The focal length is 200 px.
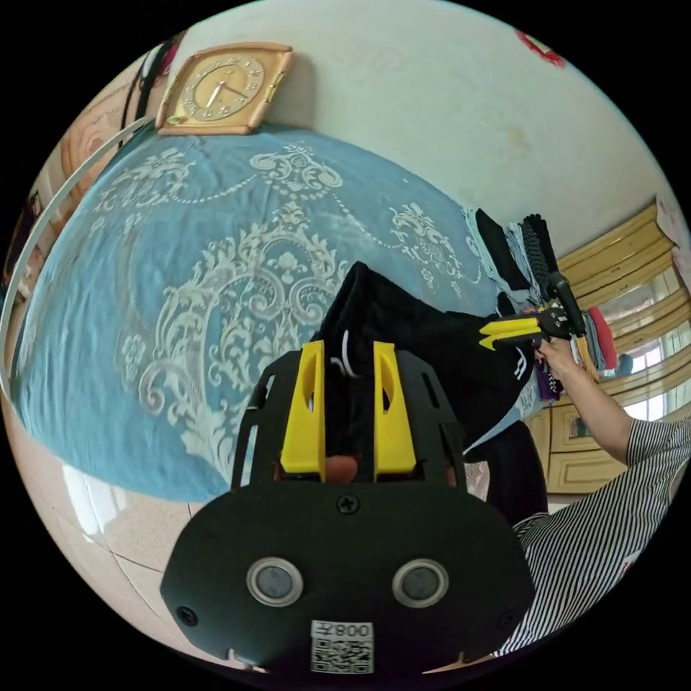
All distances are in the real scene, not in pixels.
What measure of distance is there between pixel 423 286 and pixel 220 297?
1.512ft

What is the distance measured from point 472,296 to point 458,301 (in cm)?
11.0

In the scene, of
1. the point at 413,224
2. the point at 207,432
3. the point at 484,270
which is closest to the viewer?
the point at 207,432

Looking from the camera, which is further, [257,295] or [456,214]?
[456,214]

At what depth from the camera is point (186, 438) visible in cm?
20.9

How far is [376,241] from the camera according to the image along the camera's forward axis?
0.460 metres

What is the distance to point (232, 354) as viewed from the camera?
0.269 m

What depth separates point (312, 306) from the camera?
345 millimetres

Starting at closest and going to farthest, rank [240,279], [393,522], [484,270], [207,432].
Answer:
[393,522], [207,432], [240,279], [484,270]

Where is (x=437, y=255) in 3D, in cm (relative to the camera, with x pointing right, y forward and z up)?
(28.6, 56.8, 30.5)

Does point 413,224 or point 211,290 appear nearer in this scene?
point 211,290

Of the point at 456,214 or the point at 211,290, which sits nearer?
the point at 211,290

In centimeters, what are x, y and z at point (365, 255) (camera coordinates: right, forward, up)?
(4.0, 42.9, 21.7)

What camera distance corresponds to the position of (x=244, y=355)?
276 mm

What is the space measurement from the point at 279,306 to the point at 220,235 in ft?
0.633

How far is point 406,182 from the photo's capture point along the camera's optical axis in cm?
63.4

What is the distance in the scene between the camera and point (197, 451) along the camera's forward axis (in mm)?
211

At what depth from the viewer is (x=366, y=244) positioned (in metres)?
0.443

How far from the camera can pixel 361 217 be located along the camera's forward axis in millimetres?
463

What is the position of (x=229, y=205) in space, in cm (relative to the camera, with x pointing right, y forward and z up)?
(-25.0, 31.7, 30.8)

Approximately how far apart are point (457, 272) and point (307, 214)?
50.9cm

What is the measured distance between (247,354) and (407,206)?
2.268 feet

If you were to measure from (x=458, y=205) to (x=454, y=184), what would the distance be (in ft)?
0.407
